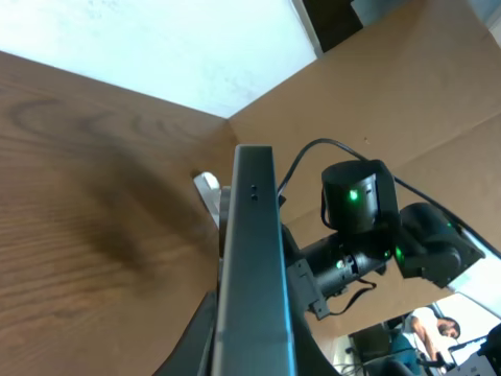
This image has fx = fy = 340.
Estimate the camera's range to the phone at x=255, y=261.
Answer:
It's 7.9 cm away.
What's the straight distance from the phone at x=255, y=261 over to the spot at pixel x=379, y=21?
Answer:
About 114.0 cm, straight-line.
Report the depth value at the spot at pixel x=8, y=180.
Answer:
Somewhere near 37.2 cm.
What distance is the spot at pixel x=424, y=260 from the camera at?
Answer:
The spot at pixel x=424, y=260 sits about 32.1 cm away.
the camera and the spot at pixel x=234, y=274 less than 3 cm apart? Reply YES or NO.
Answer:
NO
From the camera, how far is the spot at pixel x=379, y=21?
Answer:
I'd estimate 101.5 cm.
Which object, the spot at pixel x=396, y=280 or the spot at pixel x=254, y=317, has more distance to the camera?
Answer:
It's the spot at pixel x=396, y=280.
